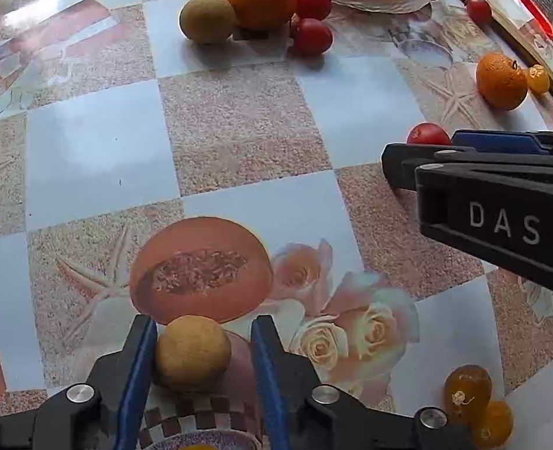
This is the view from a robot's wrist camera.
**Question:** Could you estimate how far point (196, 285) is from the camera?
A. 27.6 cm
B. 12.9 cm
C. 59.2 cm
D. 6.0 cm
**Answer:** B. 12.9 cm

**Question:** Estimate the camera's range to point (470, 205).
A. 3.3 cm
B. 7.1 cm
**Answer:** B. 7.1 cm

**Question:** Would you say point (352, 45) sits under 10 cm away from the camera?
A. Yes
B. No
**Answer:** B. No

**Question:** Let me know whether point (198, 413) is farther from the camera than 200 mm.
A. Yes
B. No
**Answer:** B. No

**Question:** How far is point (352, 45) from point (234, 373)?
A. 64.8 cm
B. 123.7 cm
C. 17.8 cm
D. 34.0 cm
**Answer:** C. 17.8 cm

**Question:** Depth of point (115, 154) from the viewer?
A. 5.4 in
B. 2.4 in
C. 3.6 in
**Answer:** A. 5.4 in

